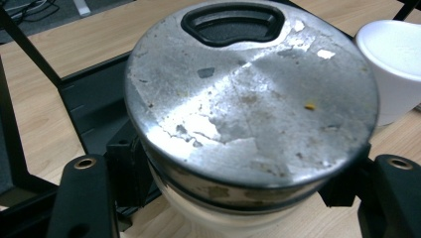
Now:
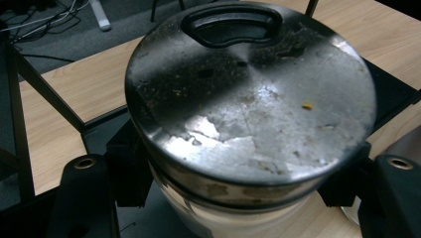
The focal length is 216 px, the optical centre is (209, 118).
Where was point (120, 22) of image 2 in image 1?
[101, 9]
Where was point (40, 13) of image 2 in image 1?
[15, 0]
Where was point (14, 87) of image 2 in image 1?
out of view
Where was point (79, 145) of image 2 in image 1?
[57, 100]
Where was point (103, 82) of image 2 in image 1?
[81, 46]
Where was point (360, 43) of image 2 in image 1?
[326, 11]
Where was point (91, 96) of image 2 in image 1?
[69, 59]
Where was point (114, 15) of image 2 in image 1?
[95, 3]
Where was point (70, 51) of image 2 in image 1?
hidden
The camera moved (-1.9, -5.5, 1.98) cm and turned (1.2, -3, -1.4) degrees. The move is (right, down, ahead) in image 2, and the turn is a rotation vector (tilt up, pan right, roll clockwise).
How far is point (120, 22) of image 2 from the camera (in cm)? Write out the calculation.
Match in image 1: (101, 9)
Lens distortion: small
Without the rotation = (101, 9) rotated by (-1.2, 3, 1.4) degrees = (118, 15)
Disparity in y = 15 - 22 = -7 px, too small to triangulate
Depth by eye ≈ 154.4 cm
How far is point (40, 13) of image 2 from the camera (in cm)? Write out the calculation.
Match in image 1: (15, 0)
Lens distortion: small
Without the rotation = (15, 0) rotated by (-1.2, 3, 1.4) degrees = (39, 6)
Disparity in y = 6 - 13 = -7 px, too small to triangulate
Depth by eye ≈ 163.8 cm
